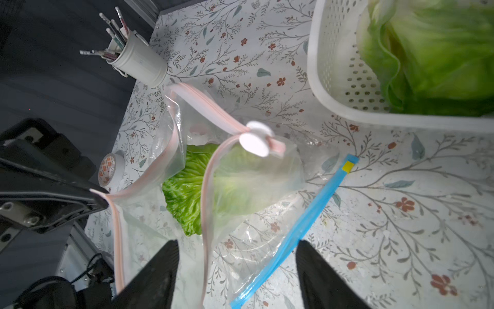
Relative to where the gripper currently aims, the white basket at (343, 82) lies 158 millimeters to the right and 59 millimeters up.
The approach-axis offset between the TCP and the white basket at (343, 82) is 221 millimeters.
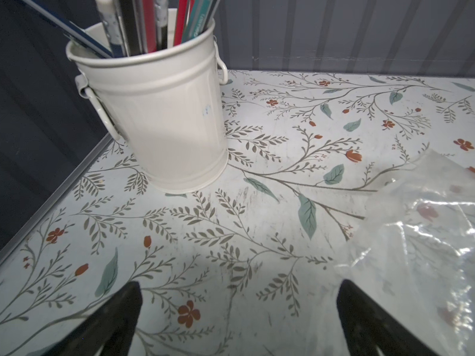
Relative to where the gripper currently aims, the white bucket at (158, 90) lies 48 millimeters to the left and 77 millimeters up.
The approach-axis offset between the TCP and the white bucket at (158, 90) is 68 millimeters.
